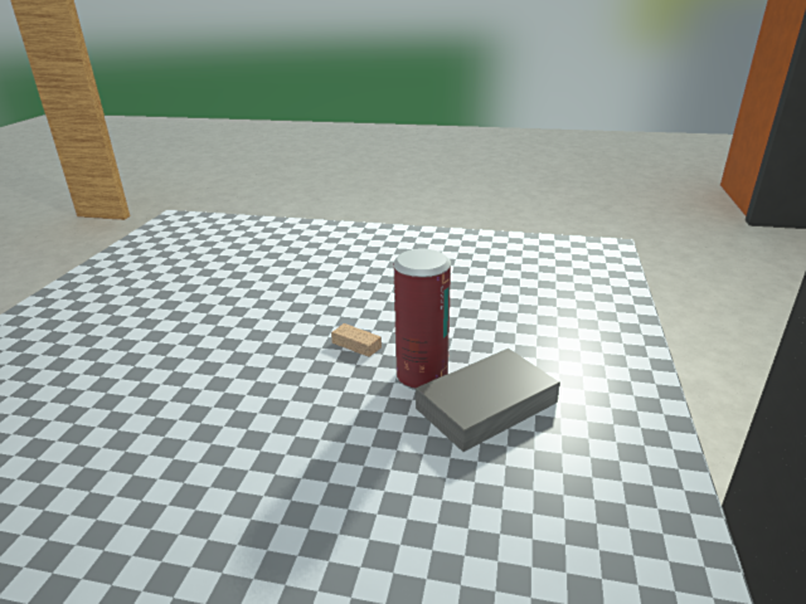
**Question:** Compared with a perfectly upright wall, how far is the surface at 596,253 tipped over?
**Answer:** 90 deg

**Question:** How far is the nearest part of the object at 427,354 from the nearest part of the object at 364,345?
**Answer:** 4.0 cm

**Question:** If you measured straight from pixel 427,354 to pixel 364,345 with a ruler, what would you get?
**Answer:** 9.7 cm

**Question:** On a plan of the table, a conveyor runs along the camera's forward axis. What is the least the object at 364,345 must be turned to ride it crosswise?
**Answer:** 34 deg

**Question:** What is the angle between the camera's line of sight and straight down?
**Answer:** 61 deg

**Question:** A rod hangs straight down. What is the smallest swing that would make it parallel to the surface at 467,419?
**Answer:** 89 deg

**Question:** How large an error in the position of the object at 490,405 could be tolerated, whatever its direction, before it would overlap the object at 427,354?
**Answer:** 1.1 cm

